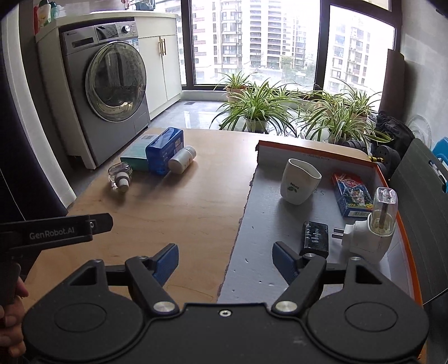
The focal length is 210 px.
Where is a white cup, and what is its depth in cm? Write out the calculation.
Location: (298, 182)
Edges: (282, 175), (316, 189)
Span in pixels = √((316 − 282)² + (189 − 175)²) = 37 px
True span ≈ 5.2 cm
Distance from the camera = focal length × true span ÷ span in pixels = 210 × 5.2 ÷ 37 = 29.5 cm
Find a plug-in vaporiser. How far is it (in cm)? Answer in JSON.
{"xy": [373, 232], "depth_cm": 19.6}
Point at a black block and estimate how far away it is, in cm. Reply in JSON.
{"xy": [315, 238], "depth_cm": 23.7}
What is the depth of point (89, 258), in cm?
24.3
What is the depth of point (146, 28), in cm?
105.2
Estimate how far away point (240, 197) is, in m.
0.326
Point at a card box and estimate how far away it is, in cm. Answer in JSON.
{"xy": [351, 195], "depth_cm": 29.4}
